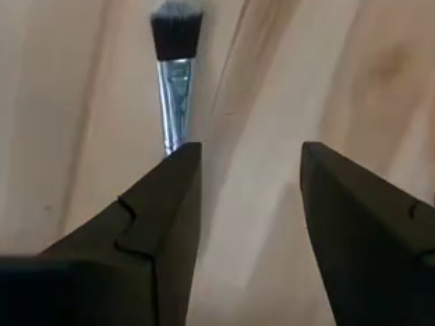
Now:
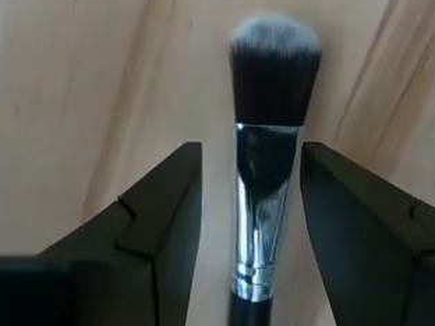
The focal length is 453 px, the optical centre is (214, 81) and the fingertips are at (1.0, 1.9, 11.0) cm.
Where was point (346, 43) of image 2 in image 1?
[221, 6]
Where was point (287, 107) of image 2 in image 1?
[186, 49]
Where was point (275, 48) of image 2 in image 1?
[172, 16]
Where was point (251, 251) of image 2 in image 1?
[170, 135]
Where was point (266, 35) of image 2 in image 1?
[168, 9]
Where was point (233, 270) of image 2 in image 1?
[162, 143]
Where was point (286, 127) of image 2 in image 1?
[185, 59]
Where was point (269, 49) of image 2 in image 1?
[169, 17]
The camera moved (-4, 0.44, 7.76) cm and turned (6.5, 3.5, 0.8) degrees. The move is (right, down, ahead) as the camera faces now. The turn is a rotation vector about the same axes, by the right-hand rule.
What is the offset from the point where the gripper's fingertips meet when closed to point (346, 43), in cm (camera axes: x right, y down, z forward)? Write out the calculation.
Same point in image 1: (221, 6)
Lens distortion: small
Corrected for the turn = (221, 6) rotated by (-6.5, -3.5, -0.8) degrees = (193, 58)
Shift in x = 193 - 346 = -153 px
Pixels from centre = 193 - 214 = -21 px
Depth = (focal length · move right - pixels from centre · move ahead) / shift = (453 · (-4) - (-21) · 7.76) / (-153) = (-1812 - (-162.96)) / (-153) = -1649.04 / (-153) = 10.8 cm
Right of the camera = (x - centre x) · depth / focal length = (346 - 214) · 10.8 / 453 = 3.1 cm
Down from the camera = (y - centre y) · depth / focal length = (43 - 81) · 10.8 / 453 = -0.9 cm
From the fingertips = (right, down, depth) - fingertips = (3.1, -0.9, 10.8) - (1.0, 1.9, 11.0) = (2.1, -2.8, -0.2) cm
Between the fingers? no
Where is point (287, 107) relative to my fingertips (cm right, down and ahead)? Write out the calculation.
Same point in image 1: (186, 49)
Lens distortion: small
Corrected for the turn = (186, 49) rotated by (-6.5, -3.5, -0.8) degrees = (158, 101)
Shift in x = 158 - 287 = -129 px
Pixels from centre = 158 - 214 = -56 px
Depth = (focal length · move right - pixels from centre · move ahead) / shift = (453 · (-4) - (-56) · 7.76) / (-129) = (-1812 - (-434.56)) / (-129) = -1377.44 / (-129) = 10.7 cm
Right of the camera = (x - centre x) · depth / focal length = (287 - 214) · 10.7 / 453 = 1.7 cm
Down from the camera = (y - centre y) · depth / focal length = (107 - 81) · 10.7 / 453 = 0.6 cm
From the fingertips = (right, down, depth) - fingertips = (1.7, 0.6, 10.7) - (1.0, 1.9, 11.0) = (0.7, -1.3, -0.3) cm
Between the fingers? maybe
